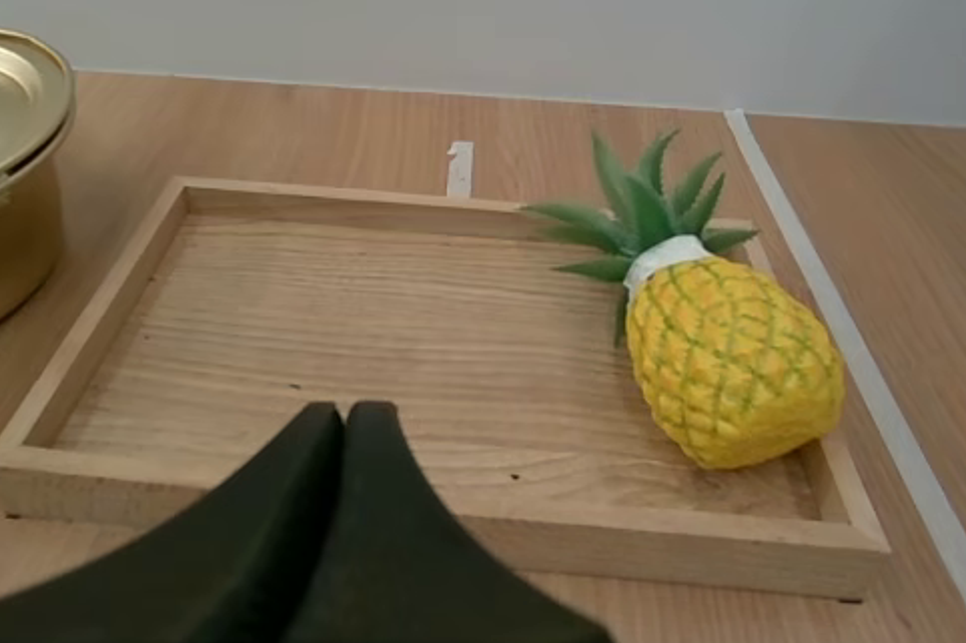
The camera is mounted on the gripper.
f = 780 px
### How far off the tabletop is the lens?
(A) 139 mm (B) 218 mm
(B) 218 mm

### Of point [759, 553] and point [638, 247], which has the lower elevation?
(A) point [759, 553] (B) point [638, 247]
(A) point [759, 553]

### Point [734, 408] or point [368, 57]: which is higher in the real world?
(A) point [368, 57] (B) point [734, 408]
(B) point [734, 408]

